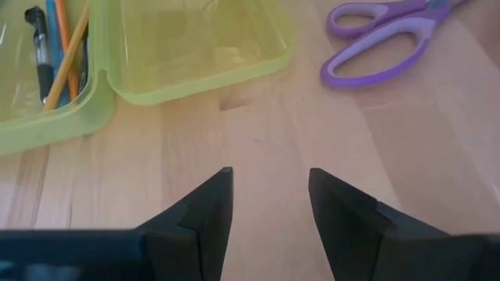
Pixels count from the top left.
1. Which side of the frame, right or left, would you cut away to lose the purple-handled scissors near 414,16 while keeping the black pen near 33,14?
right
2. If the robot was trying to centre the pencil near 51,101, did its aim overshoot to the left?
no
3. If the pencil near 51,101 were spun around to face directly away from the purple-handled scissors near 414,16, which side of the picture would it be facing, left or right?
left
4. If the black pen near 33,14 were removed, would the number of items to the right of the gripper, from the camera's view, go down?
no
